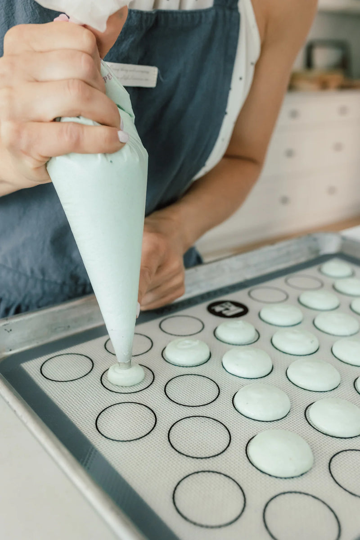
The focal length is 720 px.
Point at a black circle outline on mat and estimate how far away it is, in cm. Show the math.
Pixel: (200, 524)
Endpoints: (173, 494), (244, 507)
Size in pixels = √((244 − 173)² + (507 − 494)²) = 72 px
Actual size ≈ 4.5 cm
Distance = focal length × actual size ÷ size in pixels = 720 × 4.5 ÷ 72 = 45.0 cm
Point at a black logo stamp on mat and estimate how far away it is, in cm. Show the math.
Pixel: (227, 308)
Endpoints: (207, 308), (248, 310)
Size in pixels = √((248 − 207)² + (310 − 308)²) = 41 px
Actual size ≈ 3.7 cm
Distance = focal length × actual size ÷ size in pixels = 720 × 3.7 ÷ 41 = 65.0 cm
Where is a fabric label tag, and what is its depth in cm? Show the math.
Pixel: (135, 74)
Endpoints: (106, 63), (157, 79)
Size in pixels = √((157 − 106)² + (79 − 63)²) = 53 px
Actual size ≈ 4.6 cm
Distance = focal length × actual size ÷ size in pixels = 720 × 4.6 ÷ 53 = 62.5 cm
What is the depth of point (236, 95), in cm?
70.2
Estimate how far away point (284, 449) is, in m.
0.49
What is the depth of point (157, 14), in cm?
62.0
